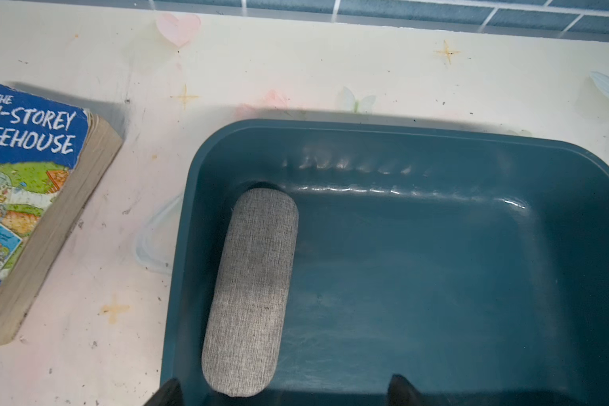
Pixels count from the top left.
Moving the grey case at (244, 326) over to the book at (9, 179) requires a horizontal shift in the frame to the left.
The vertical direction in the image that takes the gripper away from the book at (9, 179) is down.
In order to be centred horizontally, the dark teal storage box at (474, 278) would have to be shifted to the left.
The book at (9, 179) is the target; the vertical direction the grey case at (244, 326) needs to travel in the image is up.
